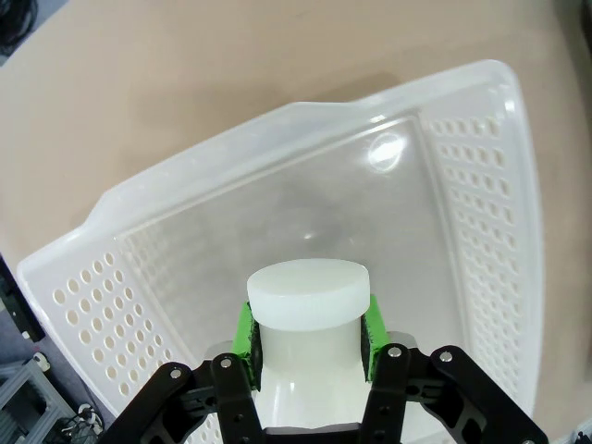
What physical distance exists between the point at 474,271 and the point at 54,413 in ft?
6.376

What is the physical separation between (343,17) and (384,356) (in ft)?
0.506

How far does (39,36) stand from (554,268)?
0.381 metres

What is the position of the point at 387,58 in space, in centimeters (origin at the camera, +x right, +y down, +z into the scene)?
(4.7, -8.5, 15.1)

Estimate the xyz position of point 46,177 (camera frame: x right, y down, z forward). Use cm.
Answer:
(-15.9, -3.2, 17.2)

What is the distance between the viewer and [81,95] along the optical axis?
15.7cm

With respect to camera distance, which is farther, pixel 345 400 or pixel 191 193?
pixel 191 193

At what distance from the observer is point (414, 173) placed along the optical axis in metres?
0.166

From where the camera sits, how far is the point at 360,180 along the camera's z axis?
16.9 centimetres

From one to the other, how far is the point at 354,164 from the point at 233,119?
66 millimetres

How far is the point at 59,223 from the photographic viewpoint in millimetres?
181

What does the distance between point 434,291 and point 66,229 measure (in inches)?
9.27

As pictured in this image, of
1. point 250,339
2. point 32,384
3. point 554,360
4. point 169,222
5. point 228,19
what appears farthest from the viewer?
point 32,384

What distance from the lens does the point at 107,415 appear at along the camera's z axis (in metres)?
1.390

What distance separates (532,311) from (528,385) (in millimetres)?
58

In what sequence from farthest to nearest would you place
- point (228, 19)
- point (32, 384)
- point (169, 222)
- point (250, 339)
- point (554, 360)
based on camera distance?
point (32, 384) > point (554, 360) > point (169, 222) > point (228, 19) > point (250, 339)

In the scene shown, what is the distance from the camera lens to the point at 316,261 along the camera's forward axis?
15.5cm

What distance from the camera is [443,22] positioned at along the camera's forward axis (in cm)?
14.3

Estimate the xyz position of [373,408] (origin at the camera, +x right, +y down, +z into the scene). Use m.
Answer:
(0.022, 0.051, 0.083)

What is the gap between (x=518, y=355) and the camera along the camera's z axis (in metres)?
0.146

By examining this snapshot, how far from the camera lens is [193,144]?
167 millimetres

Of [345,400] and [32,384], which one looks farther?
[32,384]

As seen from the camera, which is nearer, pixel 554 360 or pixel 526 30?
pixel 526 30
